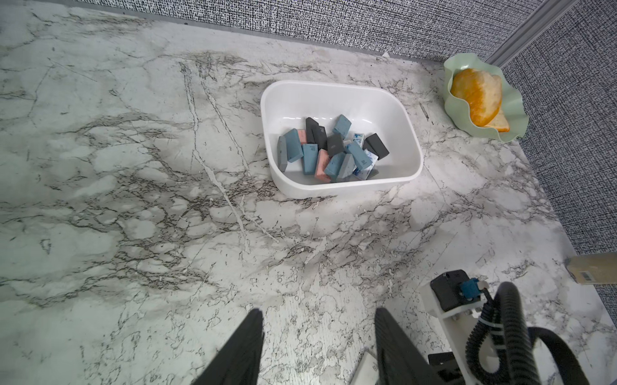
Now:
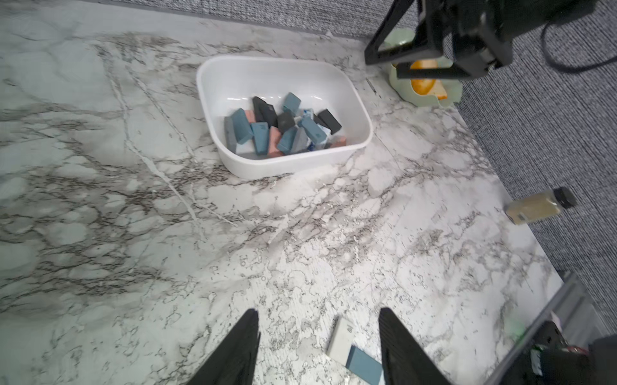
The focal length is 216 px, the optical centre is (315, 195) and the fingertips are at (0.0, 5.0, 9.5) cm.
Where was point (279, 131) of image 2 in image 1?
[328, 154]
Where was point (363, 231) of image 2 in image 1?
[400, 265]
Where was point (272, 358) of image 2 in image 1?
[296, 379]
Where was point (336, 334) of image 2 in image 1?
[361, 369]
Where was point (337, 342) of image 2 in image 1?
[361, 378]
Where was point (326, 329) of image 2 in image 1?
[351, 361]
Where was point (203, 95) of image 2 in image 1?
[265, 115]
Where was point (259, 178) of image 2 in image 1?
[303, 197]
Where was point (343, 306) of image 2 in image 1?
[371, 340]
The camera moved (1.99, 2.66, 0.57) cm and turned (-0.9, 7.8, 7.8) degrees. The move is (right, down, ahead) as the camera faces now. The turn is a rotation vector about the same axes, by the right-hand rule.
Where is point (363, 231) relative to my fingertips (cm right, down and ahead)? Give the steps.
Match in image 1: (400, 265)
Lens distortion: small, but non-square pixels can throw off triangulation
Depth ≈ 34.5 cm
Right of the camera ≈ 7.8 cm
Down from the camera ≈ 5.4 cm
Offset = (right, down, depth) - fingertips = (7.8, 5.4, 34.5) - (0.0, 5.0, 9.5) = (7.8, 0.4, 25.0) cm
Is that point where the fingertips would close? no
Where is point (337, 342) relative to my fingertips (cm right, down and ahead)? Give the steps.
Match in image 1: (361, 378)
Lens distortion: small, but non-square pixels can throw off triangulation
Depth ≈ 26.3 cm
Right of the camera ≈ 2.7 cm
Down from the camera ≈ 16.8 cm
Offset = (right, down, depth) - fingertips = (2.7, 16.8, 26.3) - (0.0, 5.0, 9.5) = (2.7, 11.8, 16.8) cm
Is that point where the fingertips would close? no
